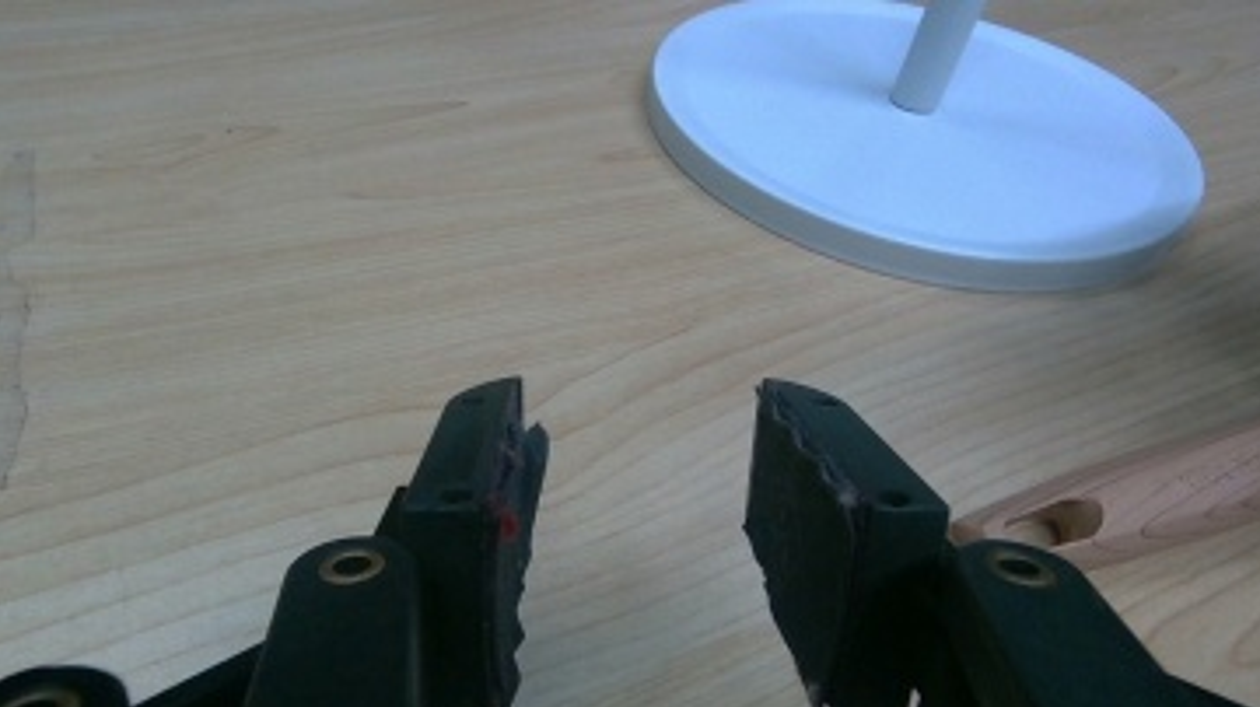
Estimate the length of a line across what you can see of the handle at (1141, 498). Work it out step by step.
Real size ≈ 2.1 cm
Edge pixels: (1129, 457), (1157, 550)
Apparent size = √((1157 - 1129)² + (550 - 457)²) = 97 px
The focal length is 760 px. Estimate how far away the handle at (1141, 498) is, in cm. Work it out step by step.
Distance from the camera = focal length · real size / apparent size = 760 · 2.1 / 97 = 16.5 cm
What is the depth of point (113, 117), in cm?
27.8
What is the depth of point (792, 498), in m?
0.092
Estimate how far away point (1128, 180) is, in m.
0.273
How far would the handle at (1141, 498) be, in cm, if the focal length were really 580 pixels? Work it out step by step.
Distance from the camera = focal length · real size / apparent size = 580 · 2.1 / 97 = 12.6 cm
